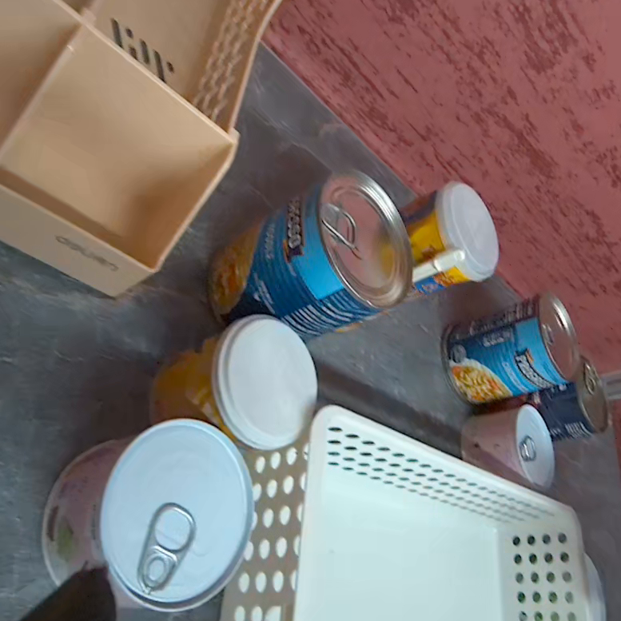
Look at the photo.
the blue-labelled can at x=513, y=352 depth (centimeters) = 51.6
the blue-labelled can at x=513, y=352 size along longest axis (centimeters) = 13.1
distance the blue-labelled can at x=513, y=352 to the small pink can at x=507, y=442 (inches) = 3.1
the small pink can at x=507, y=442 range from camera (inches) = 20.2
